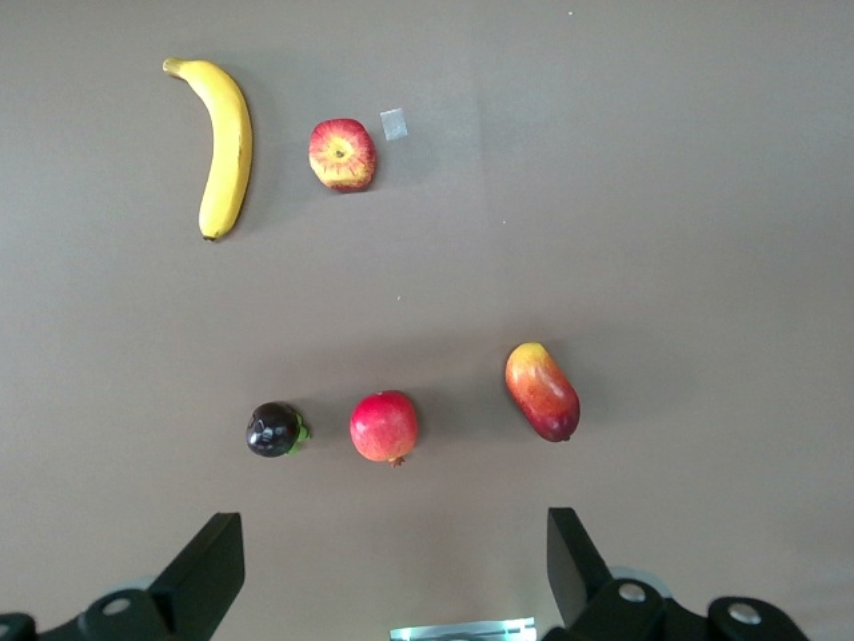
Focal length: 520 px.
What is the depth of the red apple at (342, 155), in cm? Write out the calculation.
Physical span ≈ 6.8 cm
Opposite edges: (342, 119), (342, 190)
Span in the image = 190 - 119 = 71 px
Distance from the camera = focal length × physical span / span in the image = 520 × 6.8 / 71 = 49.8 cm
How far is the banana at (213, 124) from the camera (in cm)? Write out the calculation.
Physical span ≈ 16.7 cm
Opposite edges: (199, 61), (235, 221)
Span in the image = √((235 - 199)² + (221 - 61)²) = 164 px
Distance from the camera = focal length × physical span / span in the image = 520 × 16.7 / 164 = 53.0 cm
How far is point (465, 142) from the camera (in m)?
0.565
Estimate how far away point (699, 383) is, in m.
0.616
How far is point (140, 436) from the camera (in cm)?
64.6
